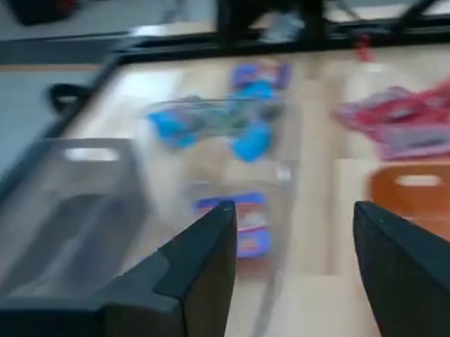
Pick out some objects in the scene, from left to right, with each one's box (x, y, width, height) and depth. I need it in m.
blue object: [148, 111, 48, 37]; 0.530 m
red and blue packet: [195, 191, 76, 68]; 0.375 m
blue object: [231, 122, 41, 40]; 0.493 m
red and blue packet: [231, 63, 59, 27]; 0.635 m
blue object: [235, 81, 41, 19]; 0.594 m
pink snack bag: [333, 87, 80, 44]; 0.512 m

